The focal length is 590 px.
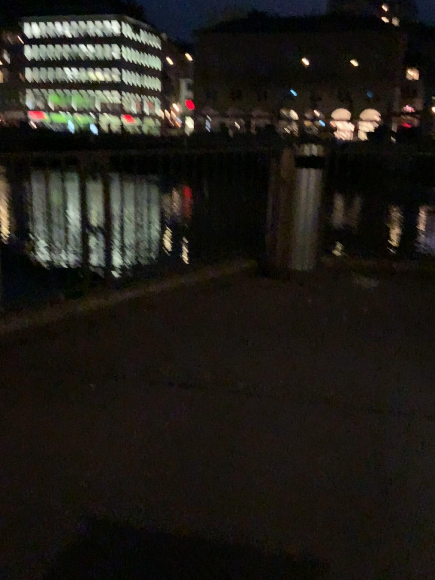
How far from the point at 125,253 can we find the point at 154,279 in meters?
0.42

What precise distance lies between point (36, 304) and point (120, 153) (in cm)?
118

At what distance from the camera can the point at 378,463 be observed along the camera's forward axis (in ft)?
7.93

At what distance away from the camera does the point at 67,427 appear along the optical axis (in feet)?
8.85

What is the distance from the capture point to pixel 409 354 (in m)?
3.61

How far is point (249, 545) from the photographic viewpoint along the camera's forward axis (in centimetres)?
199

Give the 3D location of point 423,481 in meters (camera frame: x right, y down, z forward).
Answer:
(0.79, 0.73, 2.30)

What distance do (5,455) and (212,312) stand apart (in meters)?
2.06

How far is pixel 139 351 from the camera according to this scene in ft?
11.8

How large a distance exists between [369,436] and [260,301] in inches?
80.4

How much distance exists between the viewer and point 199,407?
2870 millimetres

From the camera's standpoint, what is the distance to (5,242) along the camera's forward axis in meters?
3.67

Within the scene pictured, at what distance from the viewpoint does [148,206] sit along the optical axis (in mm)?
4443

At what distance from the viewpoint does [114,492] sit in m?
2.27

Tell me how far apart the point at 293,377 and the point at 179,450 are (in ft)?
3.06

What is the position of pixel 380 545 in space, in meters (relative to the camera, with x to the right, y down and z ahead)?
(0.53, 0.83, 1.97)

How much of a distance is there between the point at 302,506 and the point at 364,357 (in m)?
1.53

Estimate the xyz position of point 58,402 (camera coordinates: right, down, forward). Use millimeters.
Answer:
(-769, 543, 2924)
